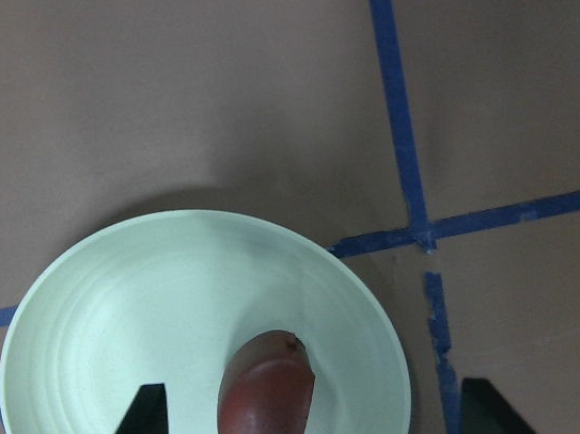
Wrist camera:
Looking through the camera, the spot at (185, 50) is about 0.229 m away.
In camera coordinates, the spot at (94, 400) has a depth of 0.257 m.
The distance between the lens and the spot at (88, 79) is 0.230 m.
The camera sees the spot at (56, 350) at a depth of 0.245 m.
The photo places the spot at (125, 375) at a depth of 0.256 m.
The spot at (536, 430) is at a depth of 0.275 m.
